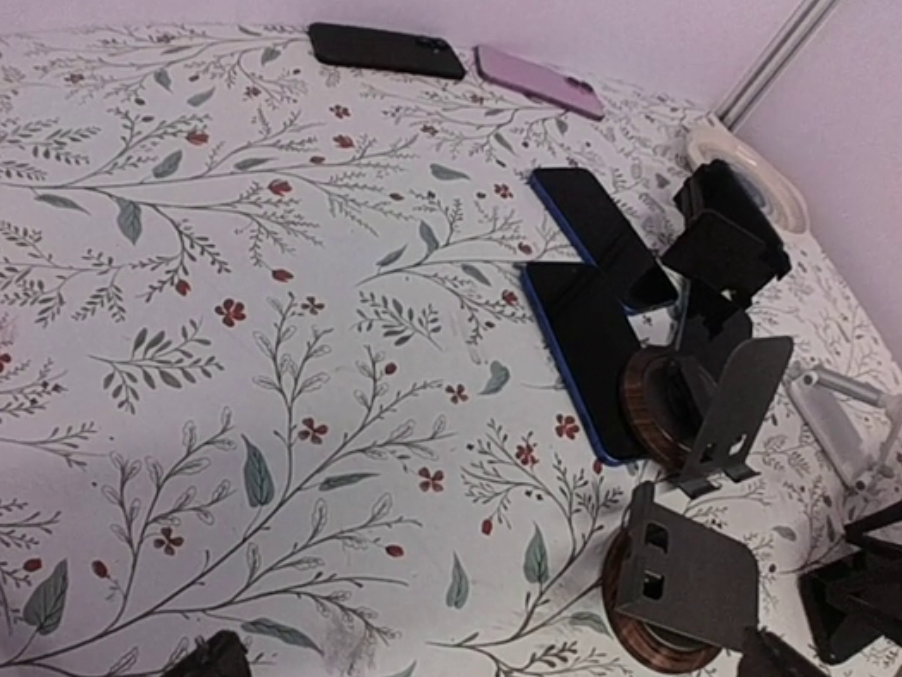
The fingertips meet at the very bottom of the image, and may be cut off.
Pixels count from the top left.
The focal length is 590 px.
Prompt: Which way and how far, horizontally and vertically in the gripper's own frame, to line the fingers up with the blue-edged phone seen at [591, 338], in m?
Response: right 0.062, down 0.053

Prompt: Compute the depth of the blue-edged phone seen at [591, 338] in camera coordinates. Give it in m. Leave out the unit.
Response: 0.374

